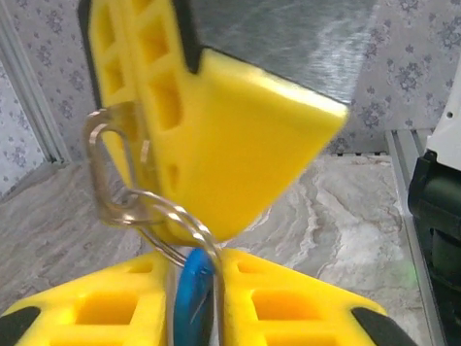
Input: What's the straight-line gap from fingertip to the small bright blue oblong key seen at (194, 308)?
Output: around 1.7 centimeters
